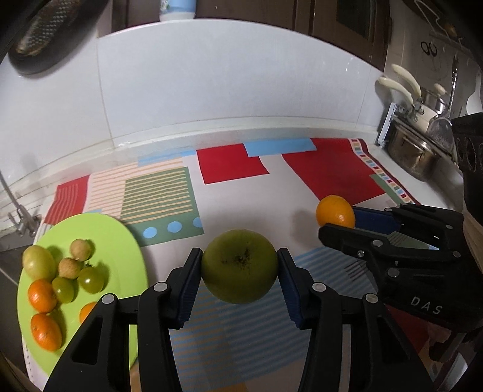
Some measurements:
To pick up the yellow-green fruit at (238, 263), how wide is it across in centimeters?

around 4.5 cm

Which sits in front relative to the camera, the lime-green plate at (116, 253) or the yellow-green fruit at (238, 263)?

the yellow-green fruit

